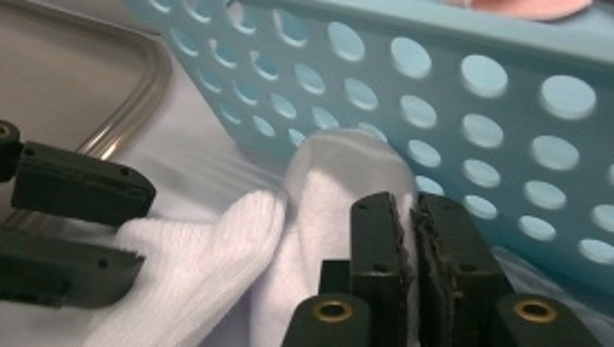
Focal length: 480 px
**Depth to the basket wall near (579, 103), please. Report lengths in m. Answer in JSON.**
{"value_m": 0.077}

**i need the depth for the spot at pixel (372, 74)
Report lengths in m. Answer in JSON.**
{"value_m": 0.104}

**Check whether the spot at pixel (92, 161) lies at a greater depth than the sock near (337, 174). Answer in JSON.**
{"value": true}

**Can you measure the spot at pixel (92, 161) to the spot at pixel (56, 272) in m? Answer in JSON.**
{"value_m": 0.042}

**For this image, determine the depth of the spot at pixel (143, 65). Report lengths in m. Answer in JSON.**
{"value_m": 0.232}

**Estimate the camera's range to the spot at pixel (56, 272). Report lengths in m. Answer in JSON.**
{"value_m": 0.138}

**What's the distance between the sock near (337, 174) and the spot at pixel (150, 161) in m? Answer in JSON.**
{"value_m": 0.111}

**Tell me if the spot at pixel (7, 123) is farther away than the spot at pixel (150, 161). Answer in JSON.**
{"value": false}

